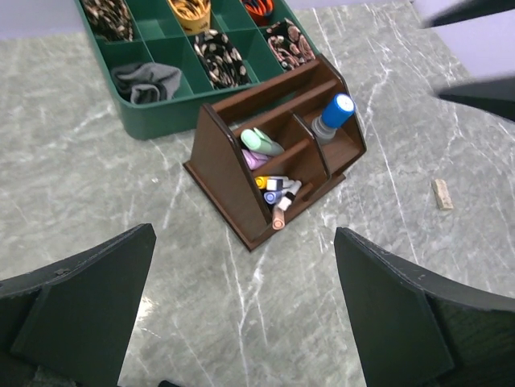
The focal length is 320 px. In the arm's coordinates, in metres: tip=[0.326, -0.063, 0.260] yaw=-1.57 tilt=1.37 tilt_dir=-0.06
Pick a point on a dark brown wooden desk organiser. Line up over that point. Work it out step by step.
Dark brown wooden desk organiser: at (217, 165)
Going straight down, the gripper lands at: (193, 305)
Offset right in the picture: about 0.004 m
Offset up in the picture: about 0.137 m
Picture right, in the arm's axes = (cos(yaw), sin(yaw)) = (cos(-1.57), sin(-1.57)) = (0.001, -1.000)
Picture up, in the arm's axes = (-sin(yaw), cos(yaw)) = (1.000, 0.001)
Move = offset right * picture right + offset up * picture up = 0.004 * (0.001, -1.000) + 0.137 * (1.000, 0.001) = (0.137, -0.004) m
Goal = tip + move = (0.326, -0.063) + (0.137, -0.004) = (0.463, -0.067) m
Distance to move = sqrt(0.137^2 + (-0.004)^2) = 0.137 m
Already lined up (within 0.02 m)? 0.137 >= 0.02, so no
